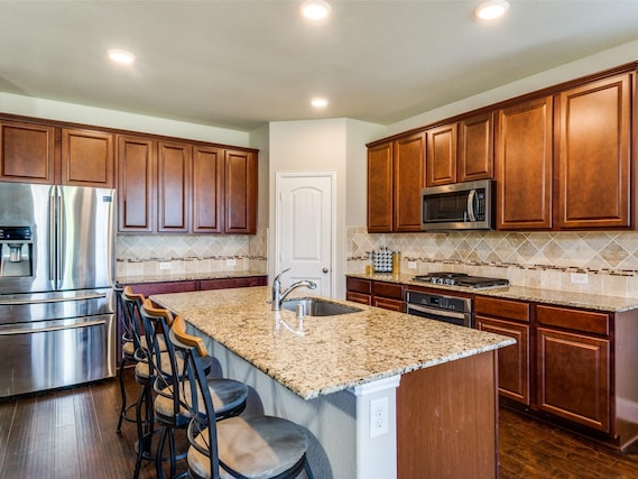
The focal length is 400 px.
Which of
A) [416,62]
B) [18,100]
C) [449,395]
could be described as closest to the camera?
[449,395]

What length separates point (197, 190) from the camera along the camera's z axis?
4614 millimetres

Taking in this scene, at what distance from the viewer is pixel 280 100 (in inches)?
158

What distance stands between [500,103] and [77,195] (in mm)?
3689

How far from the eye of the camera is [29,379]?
11.1 feet

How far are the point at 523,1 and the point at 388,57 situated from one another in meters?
1.01

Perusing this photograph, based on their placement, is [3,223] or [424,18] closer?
[424,18]

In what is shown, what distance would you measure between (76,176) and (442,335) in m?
3.76

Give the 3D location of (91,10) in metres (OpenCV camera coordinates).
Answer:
(-1.37, -1.38, 2.47)

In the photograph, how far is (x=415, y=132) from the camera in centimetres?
405

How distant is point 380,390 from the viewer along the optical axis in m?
1.31

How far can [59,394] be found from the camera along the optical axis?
3.42 m

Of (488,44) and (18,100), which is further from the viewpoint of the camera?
(18,100)

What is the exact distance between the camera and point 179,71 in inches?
132

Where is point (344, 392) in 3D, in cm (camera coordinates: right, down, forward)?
(9, 52, 135)

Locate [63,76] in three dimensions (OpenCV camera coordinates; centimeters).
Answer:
(-218, -139, 350)

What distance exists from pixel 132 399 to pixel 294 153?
296 cm

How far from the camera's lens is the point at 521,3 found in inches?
90.1

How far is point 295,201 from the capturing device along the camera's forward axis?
184 inches

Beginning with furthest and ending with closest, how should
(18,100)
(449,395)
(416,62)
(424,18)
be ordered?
(18,100)
(416,62)
(424,18)
(449,395)

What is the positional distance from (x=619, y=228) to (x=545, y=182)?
1.96ft

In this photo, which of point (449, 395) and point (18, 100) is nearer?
point (449, 395)

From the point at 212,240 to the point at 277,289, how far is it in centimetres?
290
